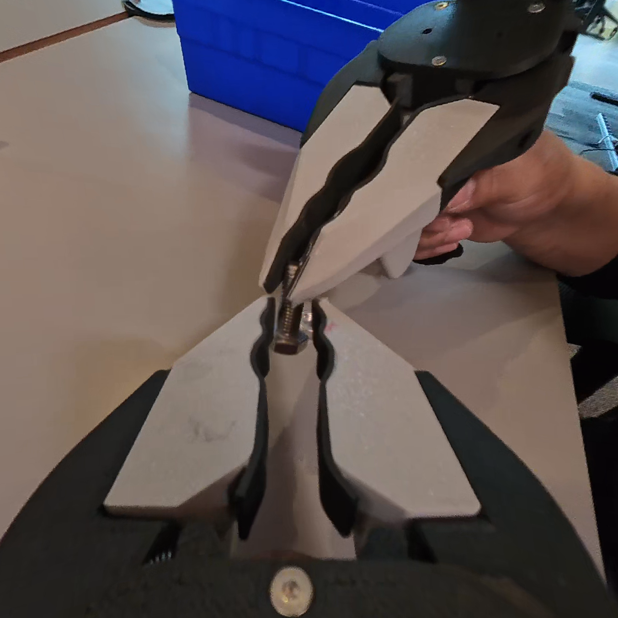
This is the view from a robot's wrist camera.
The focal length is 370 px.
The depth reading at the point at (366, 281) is 10.7 inches.
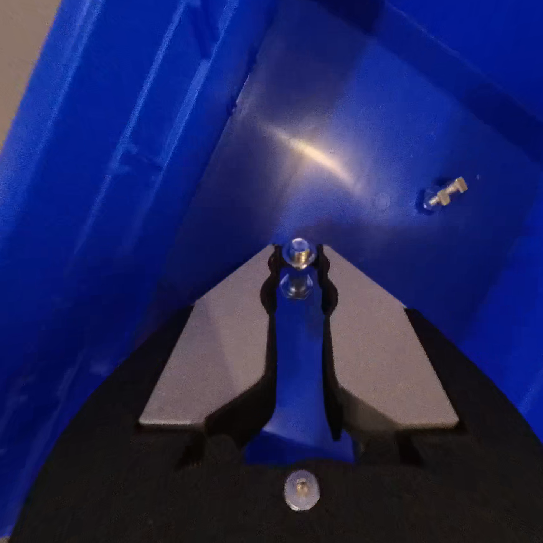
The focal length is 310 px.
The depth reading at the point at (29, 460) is 4.7 inches.
